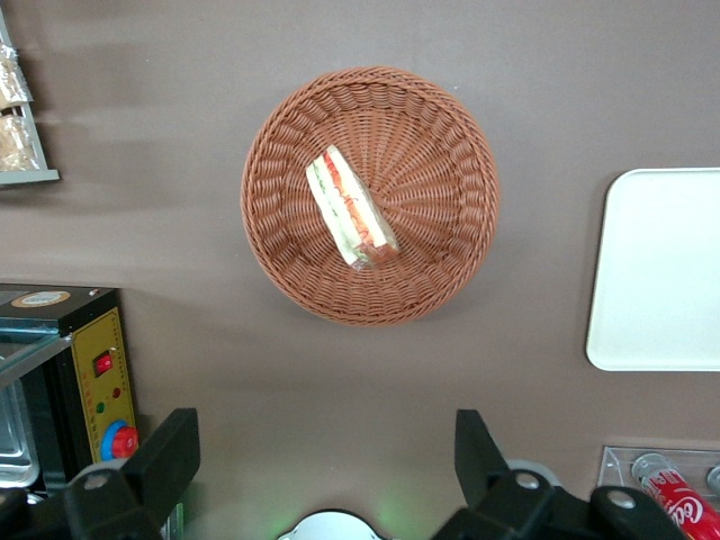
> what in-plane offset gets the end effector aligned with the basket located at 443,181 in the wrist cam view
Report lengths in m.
right by 0.110 and up by 0.103
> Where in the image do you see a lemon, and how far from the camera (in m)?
lemon not visible
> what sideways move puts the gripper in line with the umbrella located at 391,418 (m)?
can't see any umbrella
